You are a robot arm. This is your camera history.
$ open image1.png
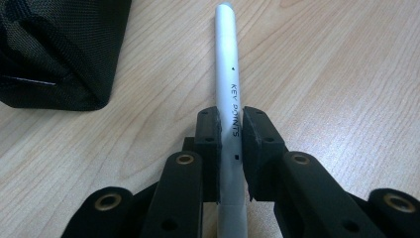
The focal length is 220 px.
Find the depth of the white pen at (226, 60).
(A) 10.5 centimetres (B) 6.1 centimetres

(A)

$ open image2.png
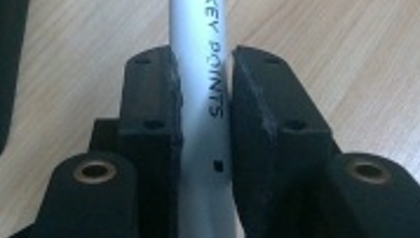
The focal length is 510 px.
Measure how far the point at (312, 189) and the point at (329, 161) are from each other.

0.6 centimetres

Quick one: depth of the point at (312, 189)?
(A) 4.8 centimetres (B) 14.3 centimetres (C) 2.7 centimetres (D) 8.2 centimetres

(D)

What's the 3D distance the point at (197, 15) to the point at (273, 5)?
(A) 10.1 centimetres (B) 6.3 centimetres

(A)

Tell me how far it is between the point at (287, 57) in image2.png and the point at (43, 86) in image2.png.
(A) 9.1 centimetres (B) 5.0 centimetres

(A)

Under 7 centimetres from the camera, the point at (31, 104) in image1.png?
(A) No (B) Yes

(A)

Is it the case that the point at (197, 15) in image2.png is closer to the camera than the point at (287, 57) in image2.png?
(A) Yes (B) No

(A)

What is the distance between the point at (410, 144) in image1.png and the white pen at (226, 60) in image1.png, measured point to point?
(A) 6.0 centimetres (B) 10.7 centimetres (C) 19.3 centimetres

(B)

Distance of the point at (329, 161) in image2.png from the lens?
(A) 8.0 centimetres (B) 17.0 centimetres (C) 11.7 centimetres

(A)

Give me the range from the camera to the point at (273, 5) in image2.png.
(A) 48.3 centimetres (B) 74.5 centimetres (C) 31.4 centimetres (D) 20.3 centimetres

(D)

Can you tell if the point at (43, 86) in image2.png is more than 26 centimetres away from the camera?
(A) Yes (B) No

(B)

